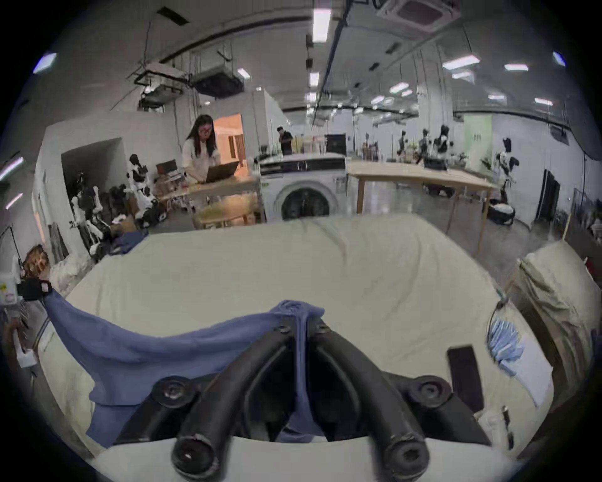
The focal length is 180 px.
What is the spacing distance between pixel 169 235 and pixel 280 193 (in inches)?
30.57

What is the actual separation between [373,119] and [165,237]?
8328mm

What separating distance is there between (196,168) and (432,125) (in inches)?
254.60

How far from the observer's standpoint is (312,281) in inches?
19.29

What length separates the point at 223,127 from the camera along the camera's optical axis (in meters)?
5.175

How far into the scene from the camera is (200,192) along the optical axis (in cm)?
122.7

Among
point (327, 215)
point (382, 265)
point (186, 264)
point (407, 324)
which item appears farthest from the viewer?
point (327, 215)

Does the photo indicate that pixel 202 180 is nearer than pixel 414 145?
Yes

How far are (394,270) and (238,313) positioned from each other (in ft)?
1.502

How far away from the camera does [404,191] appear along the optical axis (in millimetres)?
3451

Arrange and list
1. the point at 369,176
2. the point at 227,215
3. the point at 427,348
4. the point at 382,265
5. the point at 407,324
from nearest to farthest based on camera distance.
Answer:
the point at 427,348
the point at 407,324
the point at 382,265
the point at 369,176
the point at 227,215

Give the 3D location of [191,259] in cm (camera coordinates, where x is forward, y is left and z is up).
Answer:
(63.6, 44.5, -7.7)

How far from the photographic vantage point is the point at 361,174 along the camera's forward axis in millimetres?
1076

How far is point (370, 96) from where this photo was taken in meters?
5.903

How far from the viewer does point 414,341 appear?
0.288 meters

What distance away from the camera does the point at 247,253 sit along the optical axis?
0.651 meters

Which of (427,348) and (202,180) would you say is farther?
(202,180)

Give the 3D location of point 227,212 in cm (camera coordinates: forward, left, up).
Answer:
(154.7, 68.2, 26.3)

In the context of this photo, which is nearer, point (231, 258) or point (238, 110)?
point (231, 258)

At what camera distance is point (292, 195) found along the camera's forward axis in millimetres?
1208

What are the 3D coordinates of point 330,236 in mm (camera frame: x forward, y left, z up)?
(700, -115, 20)

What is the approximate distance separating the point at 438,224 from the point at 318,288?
2494 millimetres

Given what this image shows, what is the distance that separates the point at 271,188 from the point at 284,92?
7.913m
